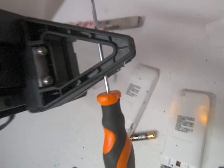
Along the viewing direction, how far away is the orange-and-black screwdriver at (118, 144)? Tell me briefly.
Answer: Depth: 14 centimeters.
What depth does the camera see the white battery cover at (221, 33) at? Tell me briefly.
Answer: 25 centimeters or so.
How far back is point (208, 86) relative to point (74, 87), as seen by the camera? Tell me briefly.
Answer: Roughly 10 centimeters.
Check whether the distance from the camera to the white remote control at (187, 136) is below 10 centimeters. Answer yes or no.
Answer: No
